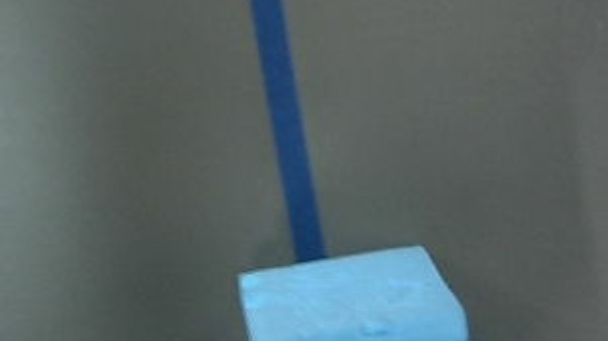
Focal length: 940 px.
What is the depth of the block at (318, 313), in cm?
28.1
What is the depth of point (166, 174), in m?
0.30
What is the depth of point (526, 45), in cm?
29.7
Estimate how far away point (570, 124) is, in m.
0.30
